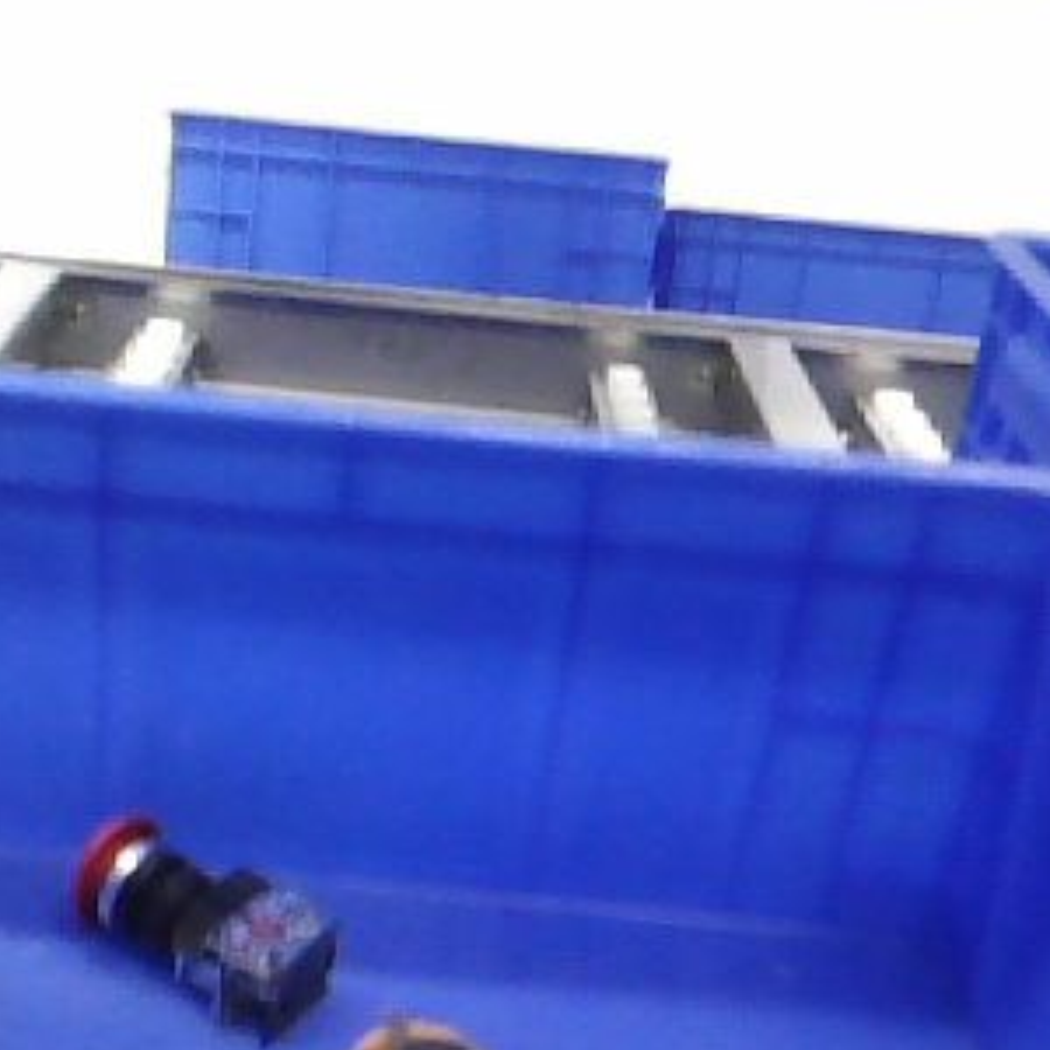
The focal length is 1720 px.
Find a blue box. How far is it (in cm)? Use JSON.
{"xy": [267, 197], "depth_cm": 148.3}
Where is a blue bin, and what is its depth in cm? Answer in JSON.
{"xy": [967, 978], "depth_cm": 52.0}
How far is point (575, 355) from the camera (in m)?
1.14
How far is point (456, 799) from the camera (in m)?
0.54
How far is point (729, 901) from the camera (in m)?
0.55
